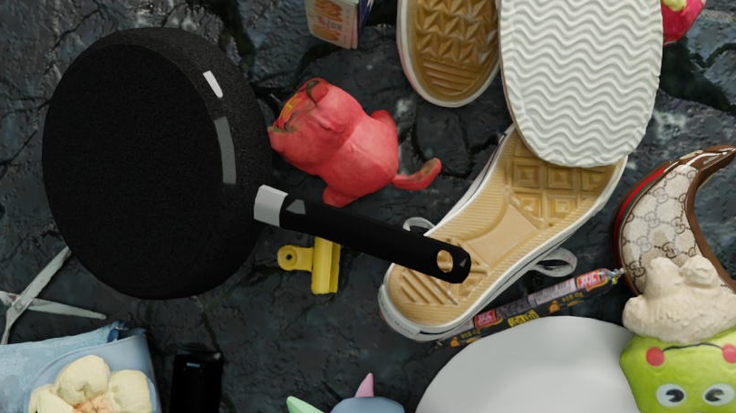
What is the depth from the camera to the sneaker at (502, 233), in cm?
61.1
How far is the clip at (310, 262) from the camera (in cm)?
65.3
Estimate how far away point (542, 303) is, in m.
0.609
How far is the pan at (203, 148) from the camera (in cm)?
58.1
